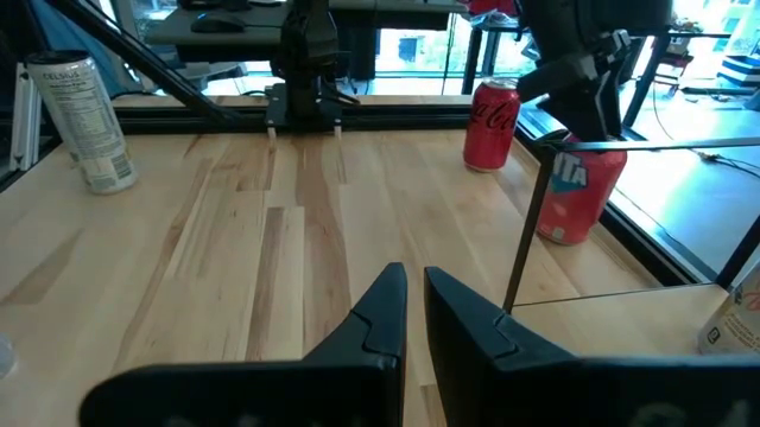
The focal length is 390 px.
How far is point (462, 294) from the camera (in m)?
0.083
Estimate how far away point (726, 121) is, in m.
3.225
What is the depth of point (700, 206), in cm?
217.7
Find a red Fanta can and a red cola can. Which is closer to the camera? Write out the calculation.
Red Fanta can: pixel (587, 171), depth ≈ 36.6 cm
Red cola can: pixel (494, 112), depth ≈ 51.6 cm
Comparison: 36.6 < 51.6
Closer: red Fanta can
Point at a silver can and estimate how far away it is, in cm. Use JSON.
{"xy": [62, 70], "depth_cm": 38.6}
